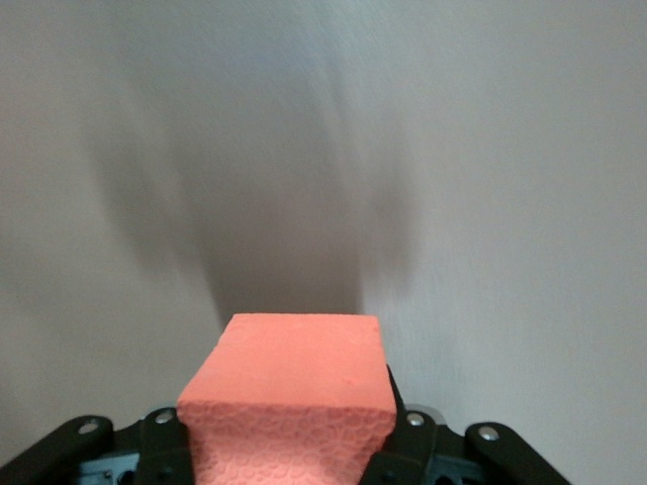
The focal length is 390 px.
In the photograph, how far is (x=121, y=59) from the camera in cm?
17.2

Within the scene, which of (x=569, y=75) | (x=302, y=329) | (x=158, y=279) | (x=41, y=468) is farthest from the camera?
(x=158, y=279)

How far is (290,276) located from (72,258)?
0.109 metres

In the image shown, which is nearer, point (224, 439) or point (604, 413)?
point (224, 439)

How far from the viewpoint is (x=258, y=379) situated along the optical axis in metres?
0.114

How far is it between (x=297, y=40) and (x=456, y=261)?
12.2cm

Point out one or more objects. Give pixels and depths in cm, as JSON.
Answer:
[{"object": "orange block", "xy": [288, 394], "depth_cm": 10.8}]

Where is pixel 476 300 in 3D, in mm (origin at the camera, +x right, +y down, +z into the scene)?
(72, 26, 188)

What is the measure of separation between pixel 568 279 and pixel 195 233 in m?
0.179

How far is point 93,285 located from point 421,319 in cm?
16.4

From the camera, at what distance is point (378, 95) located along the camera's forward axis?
0.171 m

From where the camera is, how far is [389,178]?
0.178 meters

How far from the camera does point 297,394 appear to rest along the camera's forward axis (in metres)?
0.108

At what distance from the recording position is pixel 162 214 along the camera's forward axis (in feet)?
0.609

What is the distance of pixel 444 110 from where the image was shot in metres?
0.171

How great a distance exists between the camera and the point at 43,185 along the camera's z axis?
185 millimetres

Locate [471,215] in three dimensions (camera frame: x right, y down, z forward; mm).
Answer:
(67, -14, 180)
